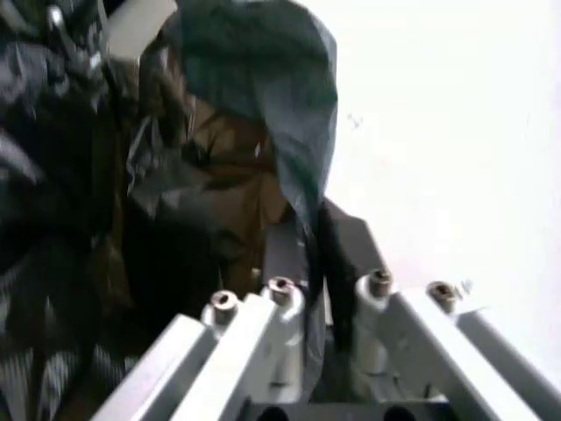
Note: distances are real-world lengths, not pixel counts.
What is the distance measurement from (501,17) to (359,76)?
265 millimetres

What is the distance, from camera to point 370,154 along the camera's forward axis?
51.7cm

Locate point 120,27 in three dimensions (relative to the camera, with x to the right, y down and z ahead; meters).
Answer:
(-0.533, -0.477, 0.964)

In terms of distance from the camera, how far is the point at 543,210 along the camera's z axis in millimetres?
434

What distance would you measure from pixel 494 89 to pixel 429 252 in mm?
253

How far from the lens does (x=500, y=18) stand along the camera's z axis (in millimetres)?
518

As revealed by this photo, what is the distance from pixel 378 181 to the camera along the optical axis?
1.647ft

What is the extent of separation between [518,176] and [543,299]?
0.477ft

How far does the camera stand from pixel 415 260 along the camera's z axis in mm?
458

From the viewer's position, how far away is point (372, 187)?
0.502 m

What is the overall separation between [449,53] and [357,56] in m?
0.168

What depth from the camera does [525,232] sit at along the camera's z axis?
1.419 feet

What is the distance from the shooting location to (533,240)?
428mm

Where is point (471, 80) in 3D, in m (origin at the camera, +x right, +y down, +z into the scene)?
(0.352, -0.181, 0.506)

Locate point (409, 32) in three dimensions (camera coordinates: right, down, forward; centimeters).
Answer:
(26.3, -26.9, 55.5)

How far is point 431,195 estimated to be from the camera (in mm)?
477

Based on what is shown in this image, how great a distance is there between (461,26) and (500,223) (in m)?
0.293

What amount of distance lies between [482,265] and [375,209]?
172 mm
